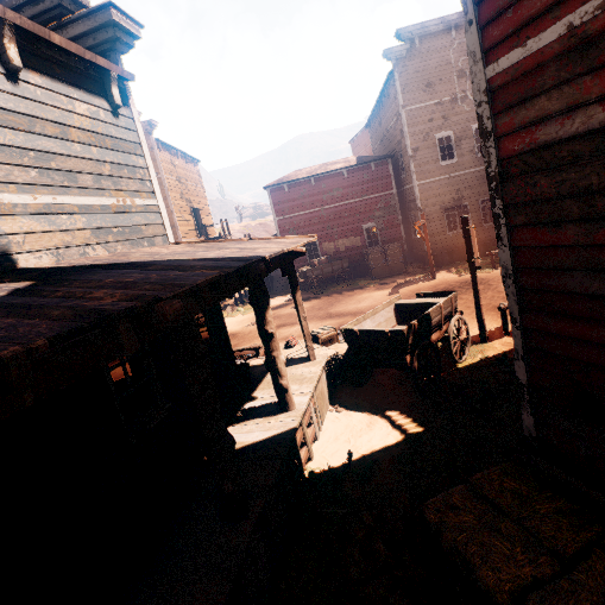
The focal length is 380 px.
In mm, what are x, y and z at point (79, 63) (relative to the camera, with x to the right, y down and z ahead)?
(-3296, -3524, 5524)

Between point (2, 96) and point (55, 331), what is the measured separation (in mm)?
4050

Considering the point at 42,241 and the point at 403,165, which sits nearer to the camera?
the point at 42,241

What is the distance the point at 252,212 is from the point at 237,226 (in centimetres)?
1838

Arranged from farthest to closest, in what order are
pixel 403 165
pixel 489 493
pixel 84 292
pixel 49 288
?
pixel 403 165
pixel 489 493
pixel 49 288
pixel 84 292

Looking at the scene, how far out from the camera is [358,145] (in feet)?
152

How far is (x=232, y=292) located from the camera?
14.6ft

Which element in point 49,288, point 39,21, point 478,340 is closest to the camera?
point 49,288

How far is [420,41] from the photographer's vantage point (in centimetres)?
1972

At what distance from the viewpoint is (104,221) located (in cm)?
553

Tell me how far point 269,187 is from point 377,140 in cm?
1059

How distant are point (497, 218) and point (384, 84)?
21814 millimetres

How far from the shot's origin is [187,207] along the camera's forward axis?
25.7m

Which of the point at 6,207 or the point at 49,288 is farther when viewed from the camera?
the point at 6,207

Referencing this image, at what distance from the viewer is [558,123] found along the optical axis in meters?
3.04

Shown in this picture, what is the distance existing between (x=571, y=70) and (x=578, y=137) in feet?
1.62

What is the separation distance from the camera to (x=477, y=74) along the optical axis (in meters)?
3.60

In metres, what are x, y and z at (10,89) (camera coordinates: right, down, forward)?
(-3.44, -2.50, 4.42)

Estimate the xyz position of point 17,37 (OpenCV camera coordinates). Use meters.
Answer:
(-3.51, -3.26, 4.60)

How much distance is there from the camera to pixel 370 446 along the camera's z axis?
6.87m

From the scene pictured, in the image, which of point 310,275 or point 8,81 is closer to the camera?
point 8,81

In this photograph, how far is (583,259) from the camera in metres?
3.18

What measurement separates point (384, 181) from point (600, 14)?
22.4 m
